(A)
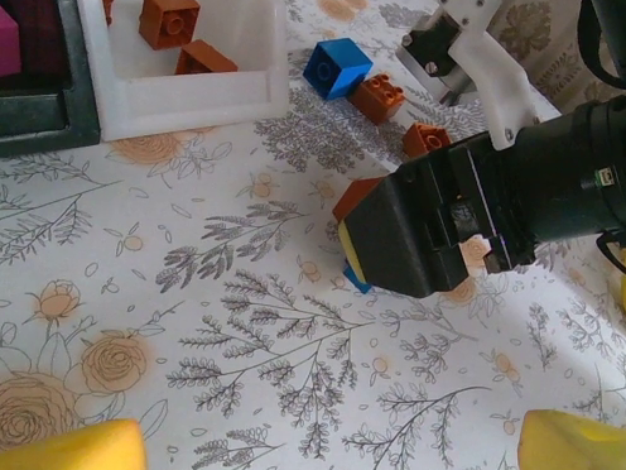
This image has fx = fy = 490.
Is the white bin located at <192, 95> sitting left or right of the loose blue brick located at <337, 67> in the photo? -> left
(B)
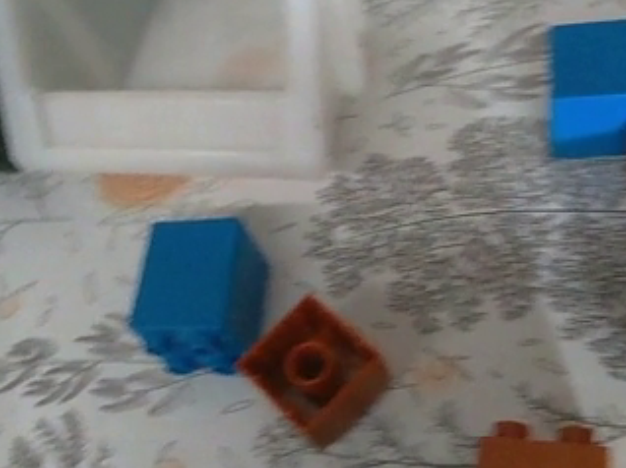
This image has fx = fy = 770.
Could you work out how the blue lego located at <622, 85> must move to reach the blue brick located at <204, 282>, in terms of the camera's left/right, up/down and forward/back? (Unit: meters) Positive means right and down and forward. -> -0.127, 0.060, 0.003
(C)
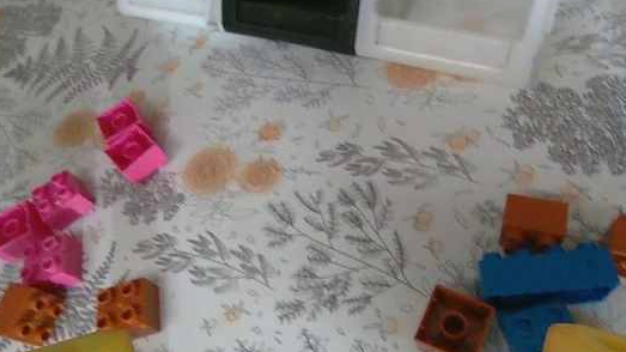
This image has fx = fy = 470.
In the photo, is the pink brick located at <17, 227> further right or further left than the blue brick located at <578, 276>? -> left
